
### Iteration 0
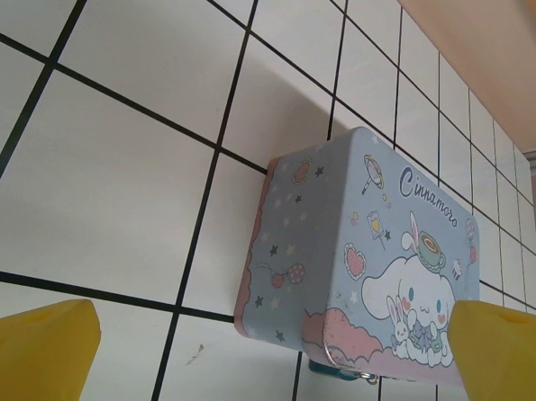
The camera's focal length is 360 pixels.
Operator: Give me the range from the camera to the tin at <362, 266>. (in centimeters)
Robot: 18.4 cm

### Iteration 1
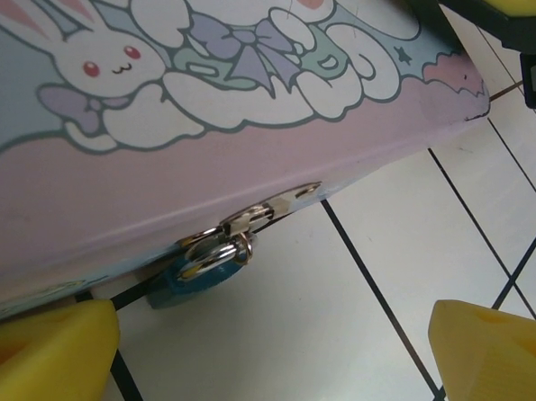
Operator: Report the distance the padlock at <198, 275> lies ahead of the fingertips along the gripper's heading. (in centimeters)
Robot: 0.6 cm
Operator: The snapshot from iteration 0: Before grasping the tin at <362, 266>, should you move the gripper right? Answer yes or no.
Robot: yes
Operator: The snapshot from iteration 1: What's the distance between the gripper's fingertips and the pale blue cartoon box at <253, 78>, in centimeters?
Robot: 6.2 cm
